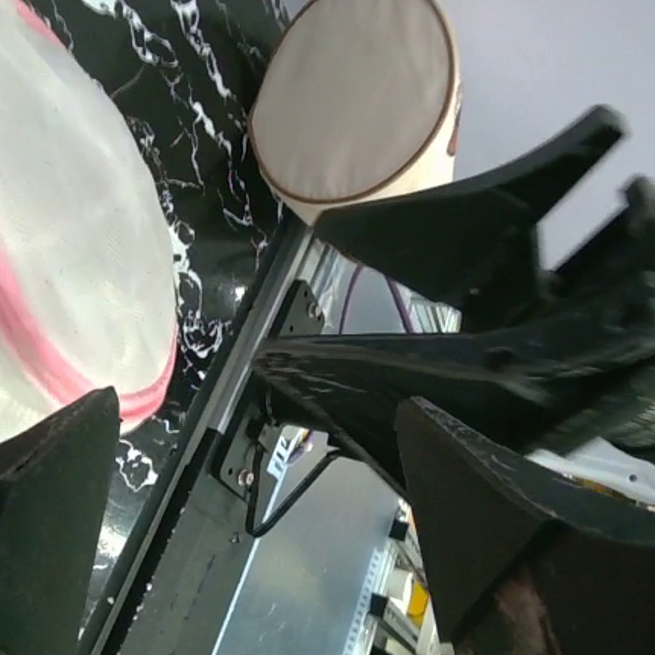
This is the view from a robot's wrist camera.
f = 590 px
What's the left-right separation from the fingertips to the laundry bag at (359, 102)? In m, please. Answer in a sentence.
For the fingers to line up with the laundry bag at (359, 102), the hand should shift 0.063 m right.
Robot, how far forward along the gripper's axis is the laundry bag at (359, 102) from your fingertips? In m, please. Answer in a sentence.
Projected onto the approach axis, the distance from the fingertips to the laundry bag at (359, 102) comes to 0.300 m.
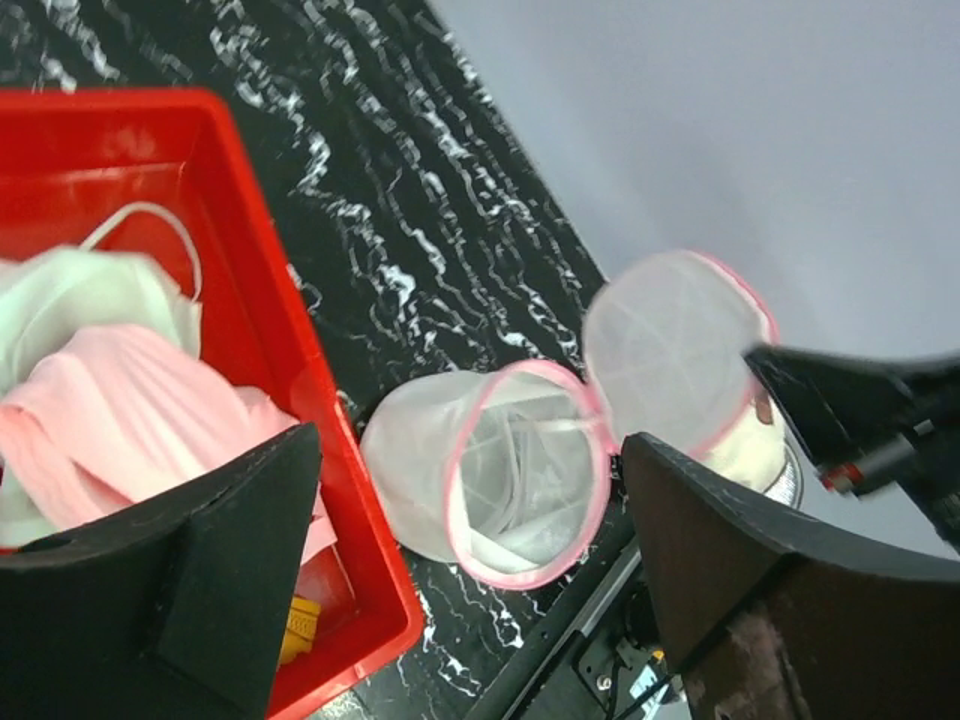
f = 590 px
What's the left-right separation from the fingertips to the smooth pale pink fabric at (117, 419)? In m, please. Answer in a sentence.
For the fingers to line up with the smooth pale pink fabric at (117, 419), the hand should shift 0.189 m left.
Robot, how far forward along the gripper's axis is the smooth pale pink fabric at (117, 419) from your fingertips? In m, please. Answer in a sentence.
Projected onto the approach axis, the distance from the fingertips to the smooth pale pink fabric at (117, 419) comes to 0.091 m.
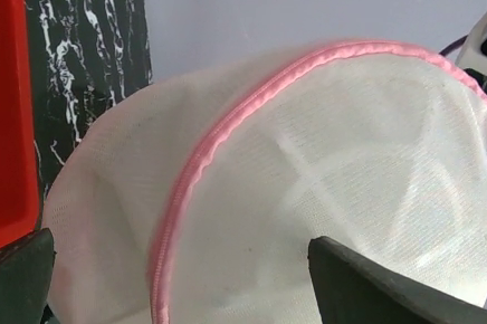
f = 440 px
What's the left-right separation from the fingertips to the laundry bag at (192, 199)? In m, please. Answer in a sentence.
For the fingers to line up with the laundry bag at (192, 199), the hand should shift 0.003 m right.
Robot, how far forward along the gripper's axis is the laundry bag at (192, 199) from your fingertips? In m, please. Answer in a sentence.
Projected onto the approach axis, the distance from the fingertips to the laundry bag at (192, 199) comes to 0.012 m.
